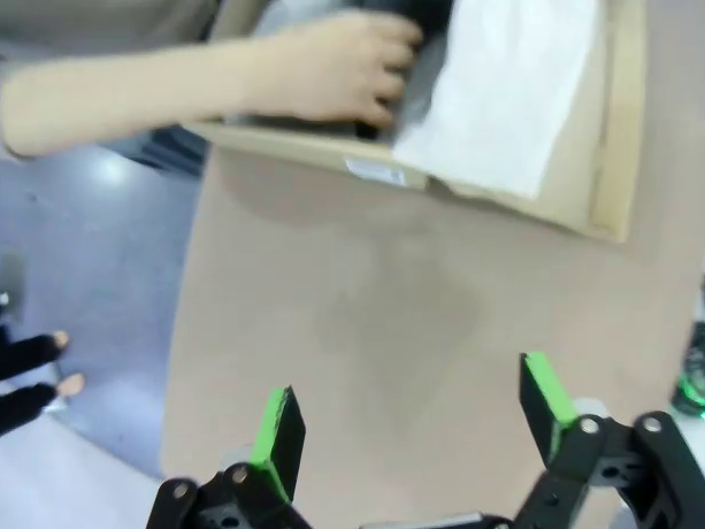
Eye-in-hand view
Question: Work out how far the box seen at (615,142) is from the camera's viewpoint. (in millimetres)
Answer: Somewhere near 360 mm.

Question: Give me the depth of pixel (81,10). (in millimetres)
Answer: The depth is 286 mm.

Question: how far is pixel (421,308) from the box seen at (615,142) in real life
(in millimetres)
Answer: It's about 273 mm.

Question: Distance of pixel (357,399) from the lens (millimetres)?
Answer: Around 429 mm.

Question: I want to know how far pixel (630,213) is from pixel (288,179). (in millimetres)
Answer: Roughly 371 mm in a straight line.

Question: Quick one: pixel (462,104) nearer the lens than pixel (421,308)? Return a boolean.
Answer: true

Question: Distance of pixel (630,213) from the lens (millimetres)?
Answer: Looks like 374 mm.

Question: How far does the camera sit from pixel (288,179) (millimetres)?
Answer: Roughly 435 mm from the viewpoint.

